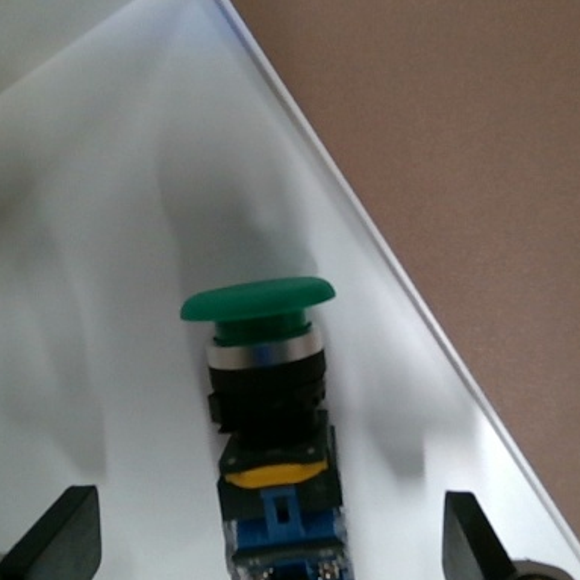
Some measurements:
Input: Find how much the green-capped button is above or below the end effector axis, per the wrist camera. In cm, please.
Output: up: 5.7 cm
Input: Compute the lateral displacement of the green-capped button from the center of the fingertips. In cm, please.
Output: left: 0.5 cm
